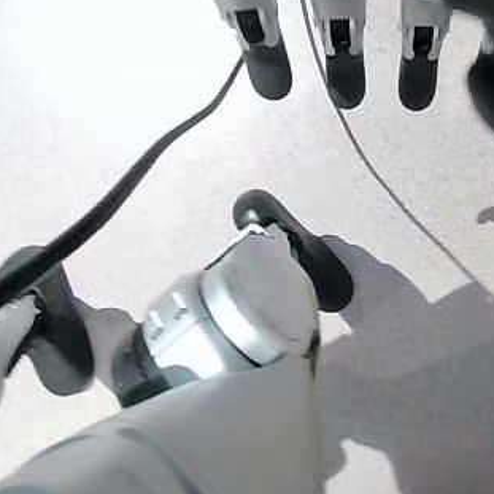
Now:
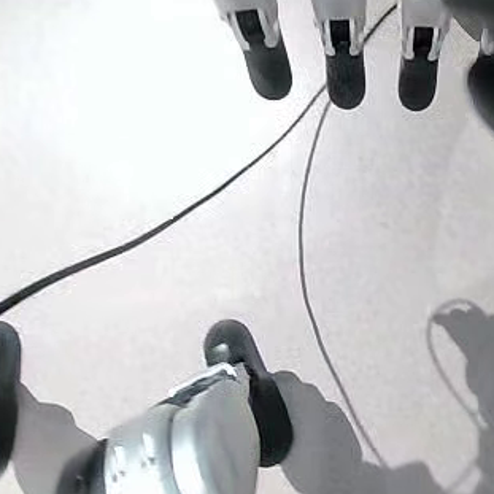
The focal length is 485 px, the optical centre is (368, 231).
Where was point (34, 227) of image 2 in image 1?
[26, 146]
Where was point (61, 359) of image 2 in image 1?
[105, 268]
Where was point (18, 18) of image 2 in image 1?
out of view
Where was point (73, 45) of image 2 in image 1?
out of view
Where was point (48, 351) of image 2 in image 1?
[90, 264]
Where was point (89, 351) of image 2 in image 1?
[128, 254]
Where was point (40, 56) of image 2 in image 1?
out of view
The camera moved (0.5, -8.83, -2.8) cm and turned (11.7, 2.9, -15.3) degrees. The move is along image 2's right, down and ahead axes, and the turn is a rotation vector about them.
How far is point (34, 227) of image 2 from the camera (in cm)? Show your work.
Match in image 1: (26, 146)
Lens distortion: too large to triangulate
Estimated depth: about 64.2 cm
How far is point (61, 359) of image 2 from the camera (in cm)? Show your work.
Match in image 1: (105, 268)
Lens distortion: too large to triangulate
Estimated depth: about 64.7 cm
